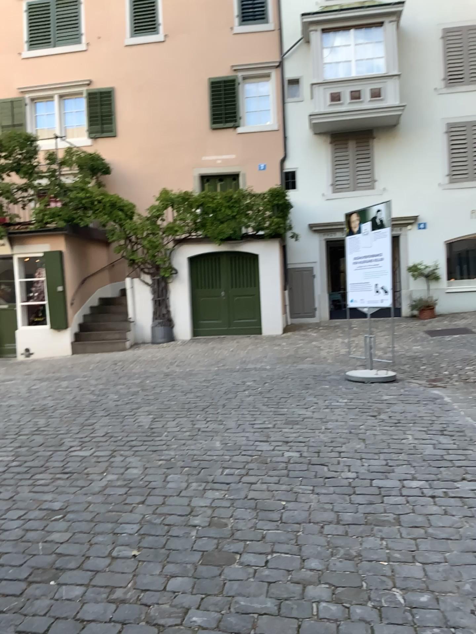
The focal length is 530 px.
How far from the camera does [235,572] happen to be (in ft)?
7.99

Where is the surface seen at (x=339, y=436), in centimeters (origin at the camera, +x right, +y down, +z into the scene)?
(85, 105, 438)

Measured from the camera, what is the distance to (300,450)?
160 inches

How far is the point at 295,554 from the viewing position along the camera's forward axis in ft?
8.40

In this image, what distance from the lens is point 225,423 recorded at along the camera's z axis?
492 centimetres

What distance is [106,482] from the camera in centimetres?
357

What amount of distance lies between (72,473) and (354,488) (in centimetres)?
199

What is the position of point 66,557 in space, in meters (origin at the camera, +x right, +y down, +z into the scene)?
(-0.85, 1.23, 2.62)

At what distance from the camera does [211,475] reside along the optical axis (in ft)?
11.9

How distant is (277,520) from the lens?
2934 mm

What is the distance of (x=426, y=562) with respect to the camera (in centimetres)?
246

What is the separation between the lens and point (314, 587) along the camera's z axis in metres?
2.29

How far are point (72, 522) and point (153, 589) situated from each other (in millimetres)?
877

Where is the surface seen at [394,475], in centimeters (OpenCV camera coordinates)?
(104, 110, 350)
